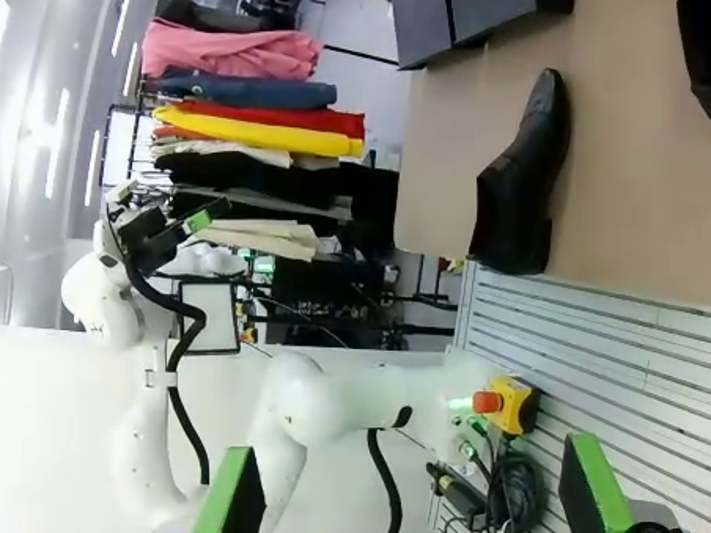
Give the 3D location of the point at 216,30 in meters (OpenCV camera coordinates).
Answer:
(-0.629, -1.043, 2.350)

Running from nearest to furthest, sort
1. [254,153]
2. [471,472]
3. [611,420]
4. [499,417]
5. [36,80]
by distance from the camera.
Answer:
1. [611,420]
2. [499,417]
3. [471,472]
4. [254,153]
5. [36,80]

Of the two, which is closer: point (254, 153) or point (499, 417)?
point (499, 417)

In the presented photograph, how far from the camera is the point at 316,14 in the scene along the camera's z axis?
226.60 inches

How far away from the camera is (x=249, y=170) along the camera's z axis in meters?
2.061

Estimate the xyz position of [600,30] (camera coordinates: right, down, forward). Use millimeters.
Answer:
(298, -298, 627)

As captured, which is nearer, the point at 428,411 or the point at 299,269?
the point at 428,411

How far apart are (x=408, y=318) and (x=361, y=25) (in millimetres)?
2468

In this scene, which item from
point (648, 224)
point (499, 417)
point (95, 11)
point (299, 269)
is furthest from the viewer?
point (95, 11)

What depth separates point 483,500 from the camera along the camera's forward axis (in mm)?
992

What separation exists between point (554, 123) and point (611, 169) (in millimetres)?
101

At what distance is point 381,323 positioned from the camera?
11.265 feet

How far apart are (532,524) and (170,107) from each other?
1.769 m

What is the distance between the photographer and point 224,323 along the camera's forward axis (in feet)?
3.981

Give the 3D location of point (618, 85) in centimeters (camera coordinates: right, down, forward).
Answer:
(30.2, -21.4, 59.5)

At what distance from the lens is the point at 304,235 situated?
84.07 inches

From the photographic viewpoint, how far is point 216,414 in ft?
4.022

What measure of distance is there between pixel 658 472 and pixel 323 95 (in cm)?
175.9

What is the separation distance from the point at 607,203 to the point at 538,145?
0.383 ft

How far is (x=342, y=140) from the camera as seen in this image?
2.073 metres

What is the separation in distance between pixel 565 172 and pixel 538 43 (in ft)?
0.695

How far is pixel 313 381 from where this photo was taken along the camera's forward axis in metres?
0.879

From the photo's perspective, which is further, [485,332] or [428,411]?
[485,332]
